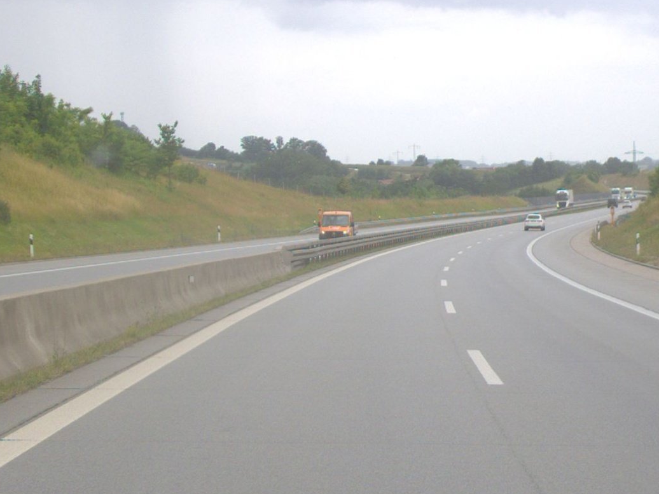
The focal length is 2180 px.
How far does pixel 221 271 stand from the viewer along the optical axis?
4292 cm

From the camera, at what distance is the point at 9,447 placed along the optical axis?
14.8 m

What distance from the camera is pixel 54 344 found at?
2309cm

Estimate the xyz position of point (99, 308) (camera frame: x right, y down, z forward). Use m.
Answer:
(-2.83, 0.75, 26.87)

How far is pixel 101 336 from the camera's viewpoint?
2601 cm

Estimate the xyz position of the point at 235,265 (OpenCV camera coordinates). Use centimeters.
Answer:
(-197, 38, 4566)

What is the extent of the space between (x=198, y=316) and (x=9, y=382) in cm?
1471

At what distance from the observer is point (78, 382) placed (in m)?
21.0

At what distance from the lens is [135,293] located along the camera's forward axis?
30.3m

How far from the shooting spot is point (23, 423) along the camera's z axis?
54.7 feet

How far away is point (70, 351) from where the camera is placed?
77.0 feet

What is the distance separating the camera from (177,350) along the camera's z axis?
2594 centimetres

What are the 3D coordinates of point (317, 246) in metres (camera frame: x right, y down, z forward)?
(-0.38, -0.02, 71.30)
